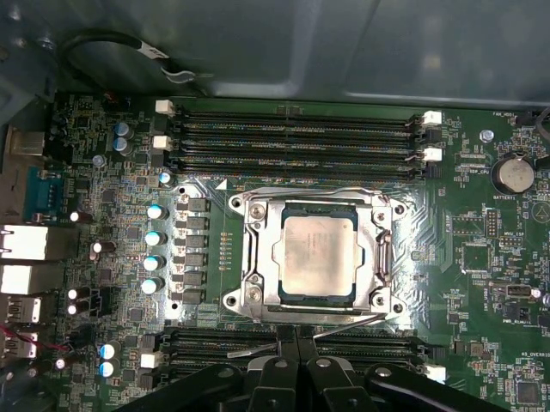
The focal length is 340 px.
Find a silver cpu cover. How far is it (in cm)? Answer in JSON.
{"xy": [318, 245], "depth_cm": 18.7}
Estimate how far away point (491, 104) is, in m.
0.199
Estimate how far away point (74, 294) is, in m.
0.181
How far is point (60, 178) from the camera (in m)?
0.197
